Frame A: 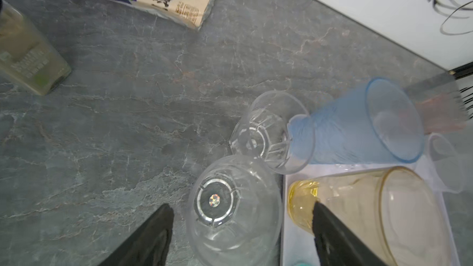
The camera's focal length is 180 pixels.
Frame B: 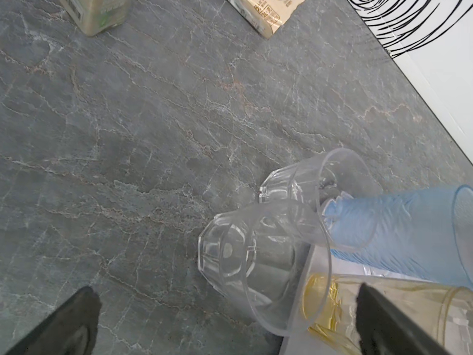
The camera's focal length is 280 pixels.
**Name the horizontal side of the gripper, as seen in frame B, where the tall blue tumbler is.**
right

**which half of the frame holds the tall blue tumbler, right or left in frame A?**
right

